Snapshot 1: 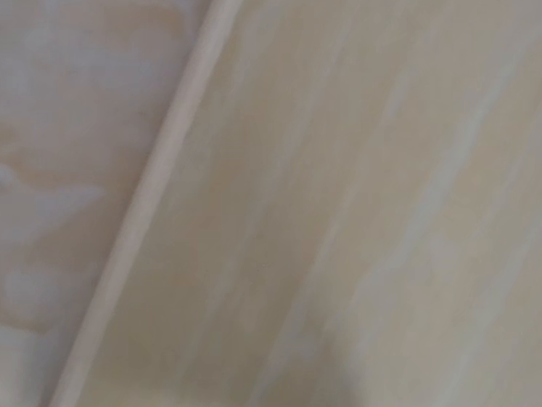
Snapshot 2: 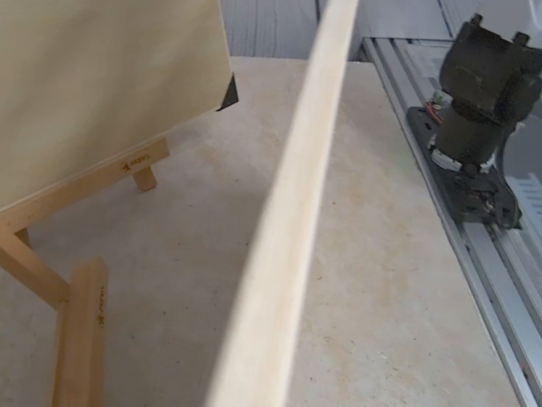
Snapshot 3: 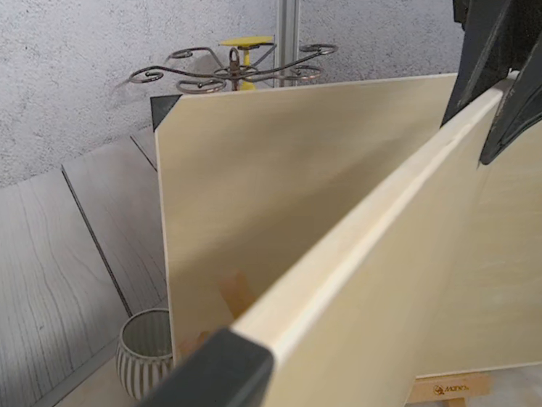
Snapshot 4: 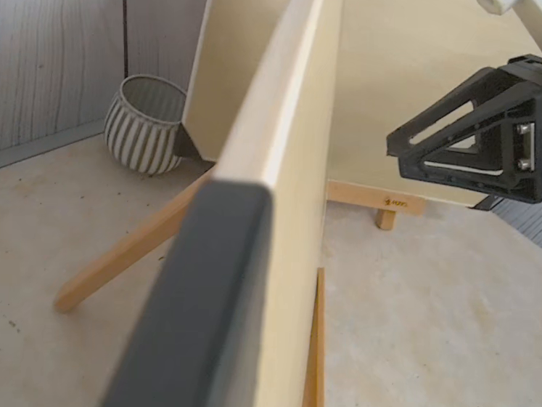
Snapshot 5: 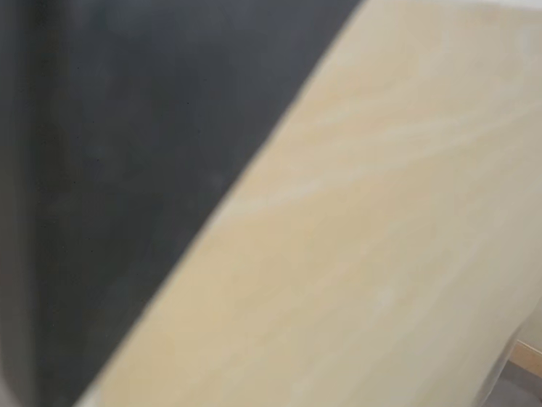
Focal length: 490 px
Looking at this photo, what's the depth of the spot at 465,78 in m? Roughly 0.079 m.
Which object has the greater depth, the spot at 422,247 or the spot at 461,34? The spot at 422,247 lies farther out.
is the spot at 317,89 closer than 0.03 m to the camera No
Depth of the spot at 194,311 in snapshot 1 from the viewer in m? I'd say 0.098 m.
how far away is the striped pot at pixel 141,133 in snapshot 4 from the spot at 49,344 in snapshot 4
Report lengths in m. Roughly 0.218 m.
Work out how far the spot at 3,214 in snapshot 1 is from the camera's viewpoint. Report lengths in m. It's 0.086 m away.
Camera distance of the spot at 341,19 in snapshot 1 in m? The depth is 0.092 m.
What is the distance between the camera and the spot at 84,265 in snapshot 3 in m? Roughly 0.588 m.
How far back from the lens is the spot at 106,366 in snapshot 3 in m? I'd say 0.597 m.
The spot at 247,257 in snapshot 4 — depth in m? The camera is 0.069 m from the spot at 247,257 in snapshot 4.
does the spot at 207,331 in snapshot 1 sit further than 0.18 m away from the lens No
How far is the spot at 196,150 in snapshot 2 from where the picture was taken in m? The spot at 196,150 in snapshot 2 sits about 0.554 m away.
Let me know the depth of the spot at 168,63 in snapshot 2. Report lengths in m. Its depth is about 0.493 m.
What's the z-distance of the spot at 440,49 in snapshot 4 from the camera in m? 0.482 m.
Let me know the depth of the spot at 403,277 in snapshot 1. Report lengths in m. Somewhere near 0.107 m.
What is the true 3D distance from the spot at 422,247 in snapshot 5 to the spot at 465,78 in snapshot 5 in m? Approximately 0.030 m.
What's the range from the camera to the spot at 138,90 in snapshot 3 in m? Roughly 0.640 m.
